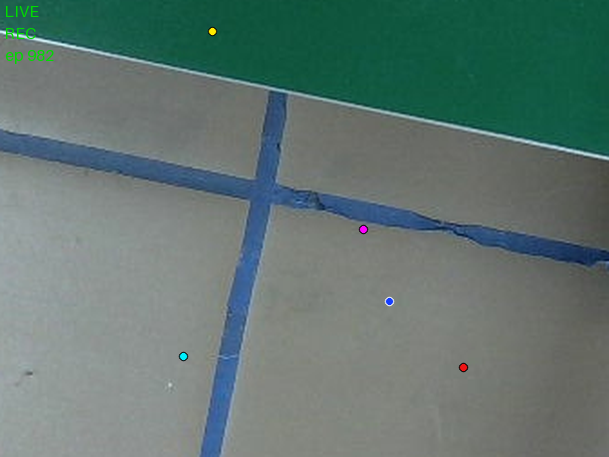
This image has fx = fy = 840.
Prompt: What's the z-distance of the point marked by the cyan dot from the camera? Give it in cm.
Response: ~42.0 centimetres

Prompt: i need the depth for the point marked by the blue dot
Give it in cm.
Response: ~41.7 centimetres

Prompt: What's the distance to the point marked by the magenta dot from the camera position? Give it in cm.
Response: ~41.2 centimetres

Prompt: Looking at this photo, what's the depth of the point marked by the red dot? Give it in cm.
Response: ~42.2 centimetres

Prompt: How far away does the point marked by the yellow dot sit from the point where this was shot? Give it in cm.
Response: ~32.9 centimetres

